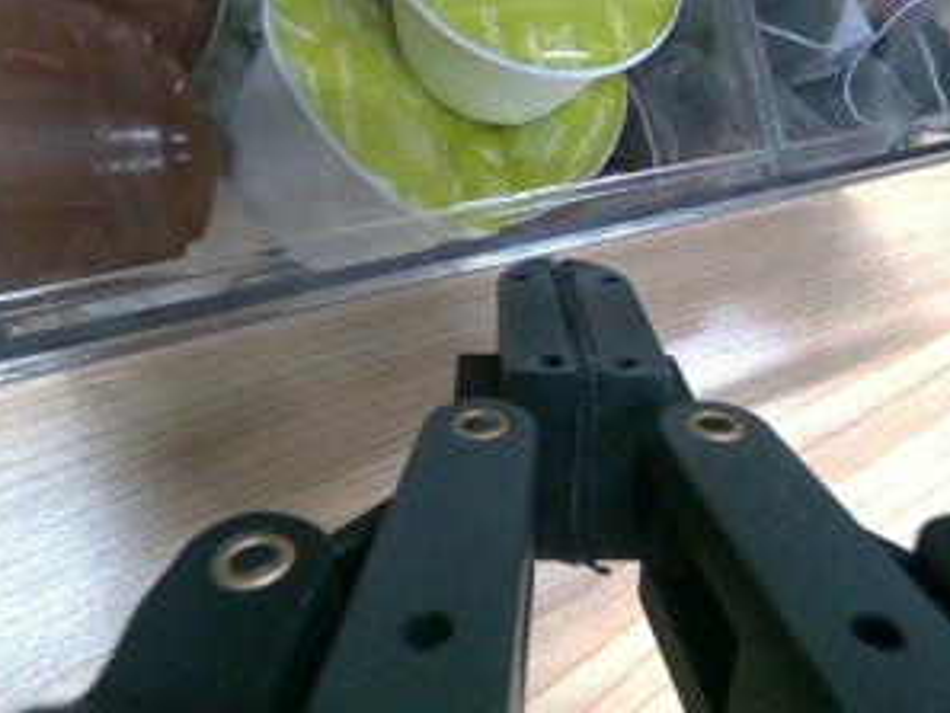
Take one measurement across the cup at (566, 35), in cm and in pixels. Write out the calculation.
True size ≈ 4.3 cm
Opposite edges: (401, 35), (663, 35)
Size in pixels = 663 − 401 = 262 px
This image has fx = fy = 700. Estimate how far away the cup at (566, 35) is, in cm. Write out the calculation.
Distance = focal length × true size / size in pixels = 700 × 4.3 / 262 = 11.5 cm
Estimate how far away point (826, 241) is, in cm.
23.6
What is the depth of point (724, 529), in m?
0.06
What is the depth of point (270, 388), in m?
0.16
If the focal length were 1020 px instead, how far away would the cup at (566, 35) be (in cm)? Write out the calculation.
Distance = focal length × true size / size in pixels = 1020 × 4.3 / 262 = 16.7 cm
